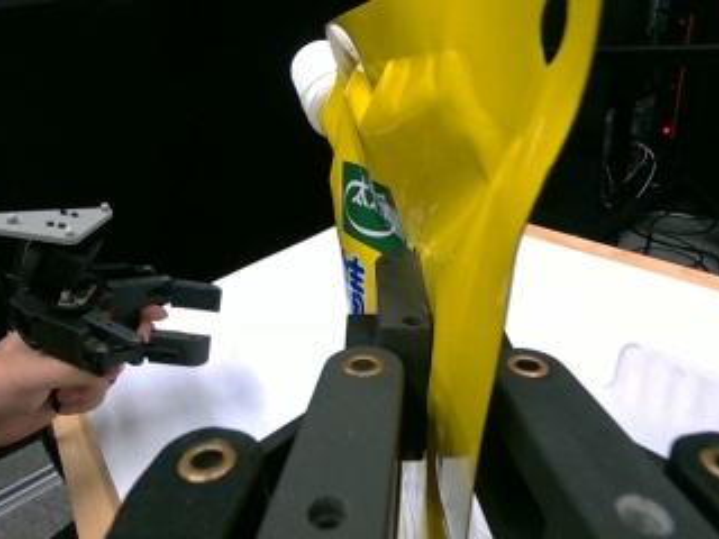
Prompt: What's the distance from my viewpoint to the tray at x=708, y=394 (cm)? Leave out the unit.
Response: 24.6

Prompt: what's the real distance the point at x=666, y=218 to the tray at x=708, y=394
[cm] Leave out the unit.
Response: 185.6

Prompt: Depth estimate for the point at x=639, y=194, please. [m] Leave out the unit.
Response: 1.721

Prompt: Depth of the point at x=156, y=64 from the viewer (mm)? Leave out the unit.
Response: 1006

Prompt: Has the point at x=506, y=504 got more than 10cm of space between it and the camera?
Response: No.

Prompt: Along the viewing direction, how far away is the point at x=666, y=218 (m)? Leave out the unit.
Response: 1.802

